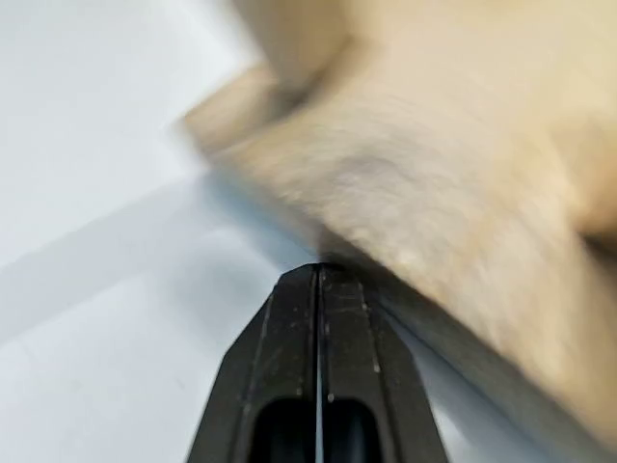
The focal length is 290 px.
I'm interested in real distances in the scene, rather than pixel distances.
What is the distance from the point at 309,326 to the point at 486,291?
40 mm

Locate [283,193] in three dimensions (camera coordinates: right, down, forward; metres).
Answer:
(-0.008, -0.016, 0.078)

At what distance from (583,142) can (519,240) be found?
46 millimetres

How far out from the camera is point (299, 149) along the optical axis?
0.083m

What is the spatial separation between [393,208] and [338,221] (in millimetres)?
14

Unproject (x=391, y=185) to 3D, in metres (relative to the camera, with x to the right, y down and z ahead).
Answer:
(0.020, -0.017, 0.076)

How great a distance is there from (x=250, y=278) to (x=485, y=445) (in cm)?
8.3

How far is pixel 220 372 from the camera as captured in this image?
5.8cm

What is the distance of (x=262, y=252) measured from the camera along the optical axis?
0.339 ft

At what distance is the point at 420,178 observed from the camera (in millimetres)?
77

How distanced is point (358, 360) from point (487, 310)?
31 millimetres

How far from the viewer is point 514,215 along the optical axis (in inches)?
2.89

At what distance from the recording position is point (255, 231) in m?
0.107

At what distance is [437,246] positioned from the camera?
6.9cm

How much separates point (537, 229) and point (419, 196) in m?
0.030

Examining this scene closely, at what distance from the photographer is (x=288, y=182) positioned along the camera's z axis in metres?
0.079

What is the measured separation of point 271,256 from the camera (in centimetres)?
10.2

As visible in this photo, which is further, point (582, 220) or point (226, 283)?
point (226, 283)

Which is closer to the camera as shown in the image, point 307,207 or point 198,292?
point 307,207

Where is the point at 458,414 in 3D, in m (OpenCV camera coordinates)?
(0.040, 0.045, 0.081)
